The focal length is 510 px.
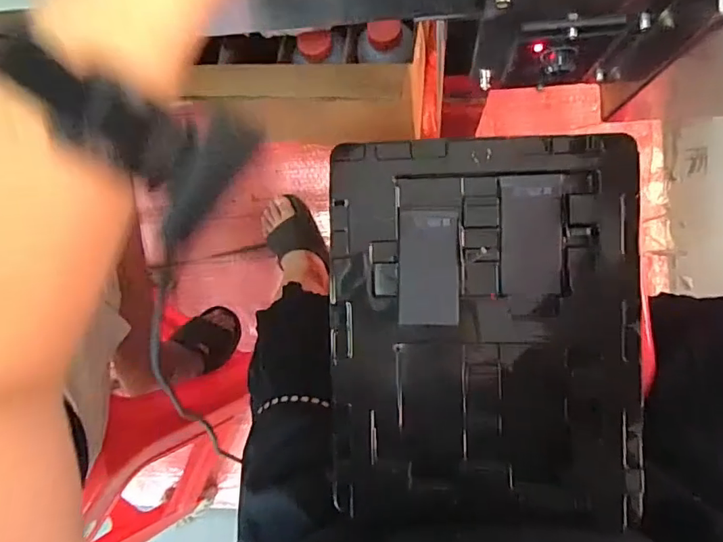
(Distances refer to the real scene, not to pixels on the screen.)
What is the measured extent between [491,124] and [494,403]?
73.7 centimetres

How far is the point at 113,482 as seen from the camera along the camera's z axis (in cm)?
60.7

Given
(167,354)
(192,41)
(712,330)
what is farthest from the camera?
(167,354)

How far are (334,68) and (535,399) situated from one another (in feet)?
1.617

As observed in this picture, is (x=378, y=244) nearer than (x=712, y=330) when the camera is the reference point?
Yes

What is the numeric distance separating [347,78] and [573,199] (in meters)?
0.411

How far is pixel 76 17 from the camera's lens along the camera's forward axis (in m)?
0.175

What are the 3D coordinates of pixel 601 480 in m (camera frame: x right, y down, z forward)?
(0.169, 0.147, 0.359)

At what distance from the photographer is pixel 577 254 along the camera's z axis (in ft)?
1.207

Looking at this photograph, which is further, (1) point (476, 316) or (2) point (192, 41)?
(1) point (476, 316)

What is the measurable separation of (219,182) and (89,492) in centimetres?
50.2

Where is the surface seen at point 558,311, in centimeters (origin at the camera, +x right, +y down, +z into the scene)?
(14.3, 3.0, 37.1)

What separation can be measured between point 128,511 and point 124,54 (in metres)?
0.977

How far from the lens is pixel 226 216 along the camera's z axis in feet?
3.384

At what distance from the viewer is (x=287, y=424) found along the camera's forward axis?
0.546 m

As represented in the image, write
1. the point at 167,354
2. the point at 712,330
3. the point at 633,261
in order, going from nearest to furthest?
1. the point at 633,261
2. the point at 712,330
3. the point at 167,354

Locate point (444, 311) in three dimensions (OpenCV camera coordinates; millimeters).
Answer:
(61, 30, 375)

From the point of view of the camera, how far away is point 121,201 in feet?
0.733

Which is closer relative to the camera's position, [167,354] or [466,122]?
[466,122]

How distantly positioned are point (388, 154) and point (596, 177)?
0.492 ft

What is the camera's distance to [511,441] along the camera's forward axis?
37.5 centimetres

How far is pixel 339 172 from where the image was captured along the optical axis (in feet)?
1.252

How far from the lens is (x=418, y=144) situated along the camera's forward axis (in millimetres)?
379
